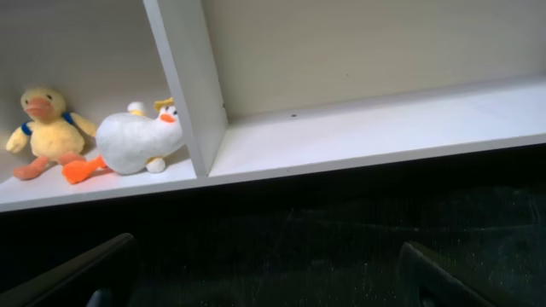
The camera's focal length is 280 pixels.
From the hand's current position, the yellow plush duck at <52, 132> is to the left.
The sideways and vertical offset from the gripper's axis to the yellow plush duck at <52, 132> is 321 millimetres left and 85 millimetres down.
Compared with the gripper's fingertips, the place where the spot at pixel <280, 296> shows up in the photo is lower.
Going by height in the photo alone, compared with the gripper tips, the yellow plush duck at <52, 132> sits higher.
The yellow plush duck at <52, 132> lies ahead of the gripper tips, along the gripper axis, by 288 millimetres.
